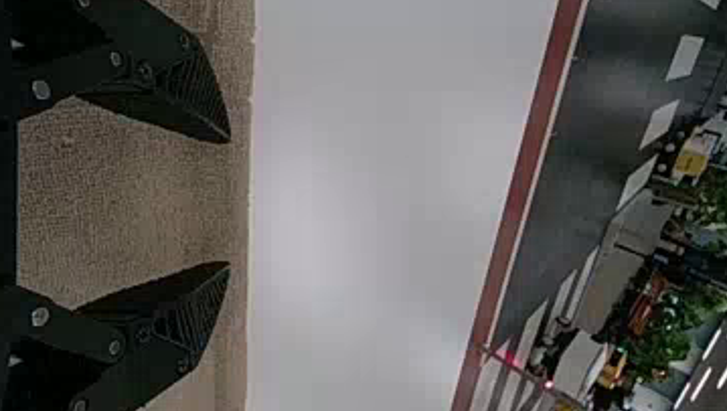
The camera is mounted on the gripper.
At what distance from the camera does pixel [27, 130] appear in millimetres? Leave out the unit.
175
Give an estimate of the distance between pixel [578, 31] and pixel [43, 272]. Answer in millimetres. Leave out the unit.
3119
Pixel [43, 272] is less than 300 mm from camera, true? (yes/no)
yes
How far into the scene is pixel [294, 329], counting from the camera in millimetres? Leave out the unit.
349
